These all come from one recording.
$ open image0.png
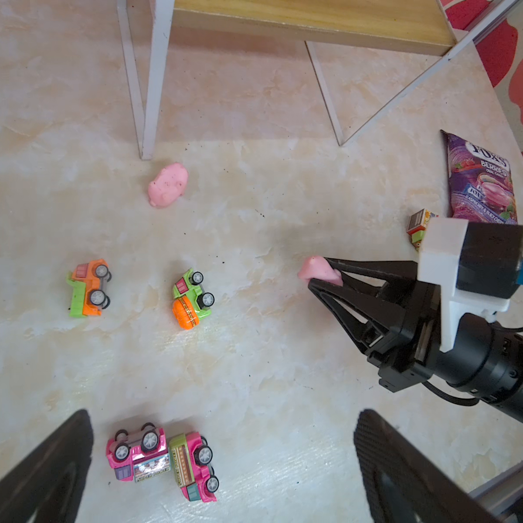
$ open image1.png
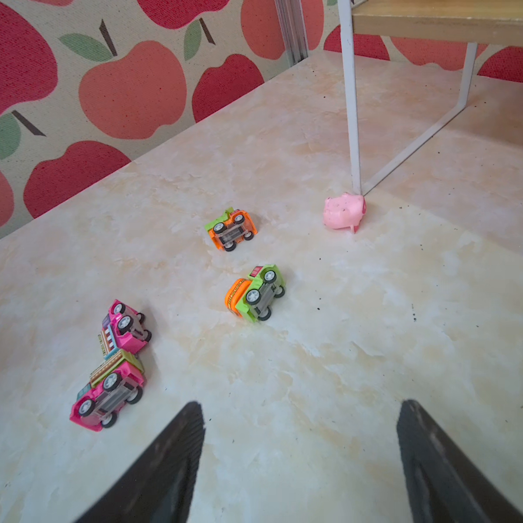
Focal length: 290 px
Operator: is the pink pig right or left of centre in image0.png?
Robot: left
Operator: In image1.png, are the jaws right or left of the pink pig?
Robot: left
